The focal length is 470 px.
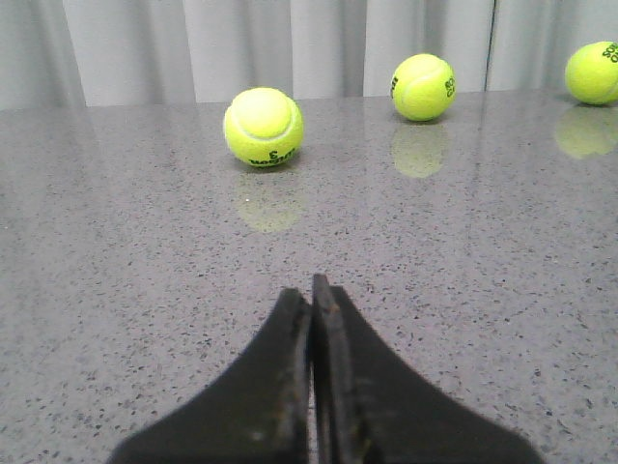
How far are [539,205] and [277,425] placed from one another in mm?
306

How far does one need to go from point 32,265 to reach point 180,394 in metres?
0.16

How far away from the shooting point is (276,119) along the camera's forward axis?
0.39 m

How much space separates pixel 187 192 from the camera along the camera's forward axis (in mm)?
380

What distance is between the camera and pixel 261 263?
27.7 cm

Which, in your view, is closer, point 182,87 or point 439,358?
point 439,358

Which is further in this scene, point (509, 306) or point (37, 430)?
point (509, 306)

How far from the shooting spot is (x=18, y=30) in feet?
2.07

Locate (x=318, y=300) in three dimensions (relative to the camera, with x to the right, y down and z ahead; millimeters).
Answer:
(2, 21, 112)

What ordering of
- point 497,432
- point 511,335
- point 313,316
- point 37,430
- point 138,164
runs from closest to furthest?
1. point 497,432
2. point 313,316
3. point 37,430
4. point 511,335
5. point 138,164

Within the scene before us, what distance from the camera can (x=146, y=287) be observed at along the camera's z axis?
26.3 cm

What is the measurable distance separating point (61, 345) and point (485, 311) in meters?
0.20

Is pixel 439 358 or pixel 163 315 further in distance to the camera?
pixel 163 315

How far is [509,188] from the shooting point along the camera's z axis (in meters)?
0.35

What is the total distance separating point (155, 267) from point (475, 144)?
0.30 metres

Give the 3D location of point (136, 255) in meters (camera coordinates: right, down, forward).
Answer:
(-0.107, 0.028, 0.294)

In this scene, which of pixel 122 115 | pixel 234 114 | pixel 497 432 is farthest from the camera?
pixel 122 115

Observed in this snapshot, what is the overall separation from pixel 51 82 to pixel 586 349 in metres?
0.72

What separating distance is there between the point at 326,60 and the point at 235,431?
0.61 metres

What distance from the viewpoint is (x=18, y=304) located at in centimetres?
25.7

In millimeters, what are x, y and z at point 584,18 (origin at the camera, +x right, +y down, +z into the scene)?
(343, -239, 595)

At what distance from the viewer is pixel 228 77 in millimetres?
640

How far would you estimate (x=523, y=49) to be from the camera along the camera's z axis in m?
0.61
